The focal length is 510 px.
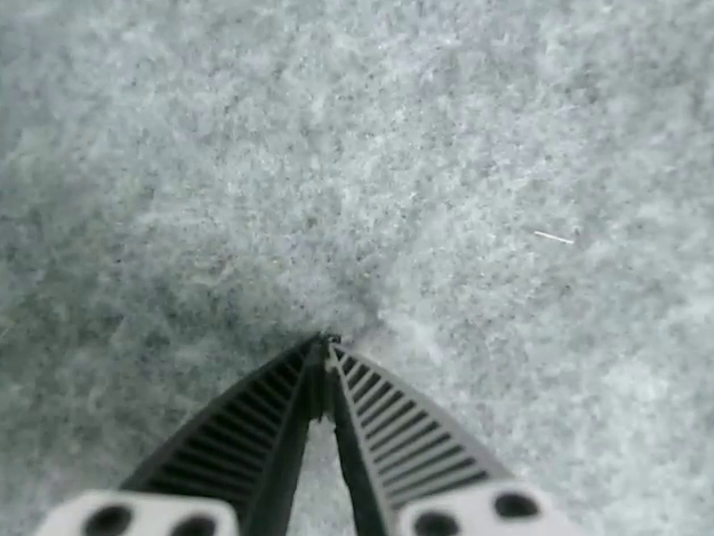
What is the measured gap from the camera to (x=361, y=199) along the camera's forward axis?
0.147 metres

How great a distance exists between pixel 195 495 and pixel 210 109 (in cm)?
10.2

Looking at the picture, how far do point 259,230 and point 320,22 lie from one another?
6.1 cm

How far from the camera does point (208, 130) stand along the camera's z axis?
14.4 centimetres

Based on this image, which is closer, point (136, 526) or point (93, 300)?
point (136, 526)

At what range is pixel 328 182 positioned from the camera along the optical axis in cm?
14.7

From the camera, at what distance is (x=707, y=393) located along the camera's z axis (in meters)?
0.152

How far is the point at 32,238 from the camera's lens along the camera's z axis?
140mm

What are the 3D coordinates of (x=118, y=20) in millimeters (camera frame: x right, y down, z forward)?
(-66, -68, 142)

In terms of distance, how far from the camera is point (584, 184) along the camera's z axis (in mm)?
149

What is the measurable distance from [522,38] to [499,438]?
0.115 meters

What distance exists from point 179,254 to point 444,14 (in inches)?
3.98

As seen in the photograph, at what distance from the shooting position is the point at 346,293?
14.9 cm

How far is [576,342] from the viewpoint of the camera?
0.495 ft

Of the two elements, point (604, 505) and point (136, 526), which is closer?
point (136, 526)

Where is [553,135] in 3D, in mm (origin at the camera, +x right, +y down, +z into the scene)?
(56, -38, 149)

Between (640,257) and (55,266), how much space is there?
16.5 centimetres

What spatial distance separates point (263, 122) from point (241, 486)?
9.8 cm

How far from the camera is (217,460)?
0.298ft

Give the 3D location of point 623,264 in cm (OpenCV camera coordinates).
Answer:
(7.7, -0.1, 15.0)
